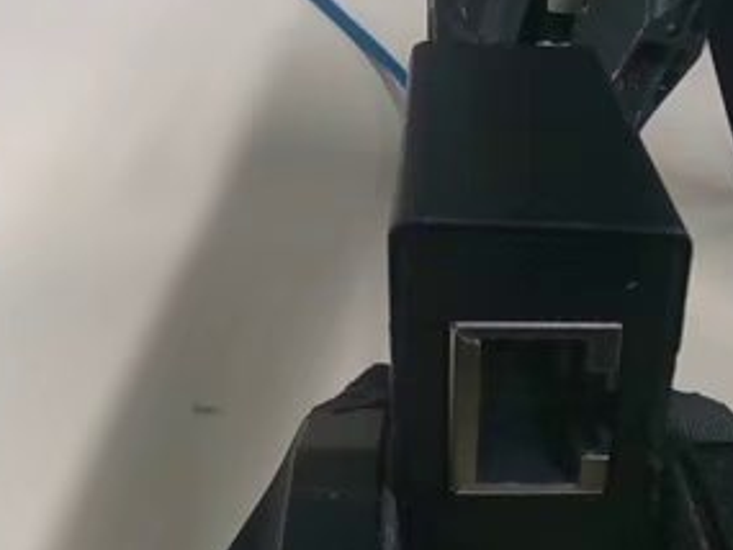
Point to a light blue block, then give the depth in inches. not in the image
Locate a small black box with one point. (538,397)
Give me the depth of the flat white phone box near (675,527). no flat white phone box in view
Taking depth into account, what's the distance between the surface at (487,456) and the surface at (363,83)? ~11.8 inches
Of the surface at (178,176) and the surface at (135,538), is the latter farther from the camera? no
